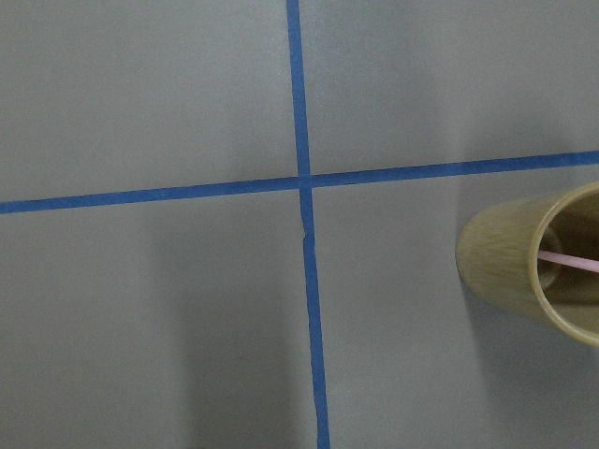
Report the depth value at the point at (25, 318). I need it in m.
0.365 metres
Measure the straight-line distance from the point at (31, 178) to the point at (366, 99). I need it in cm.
28.8 centimetres
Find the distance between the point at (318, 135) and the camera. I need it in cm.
34.9 centimetres
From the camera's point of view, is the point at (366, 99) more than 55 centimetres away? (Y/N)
N
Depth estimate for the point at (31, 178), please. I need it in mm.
366 millimetres
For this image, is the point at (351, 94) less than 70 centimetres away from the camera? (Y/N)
Y
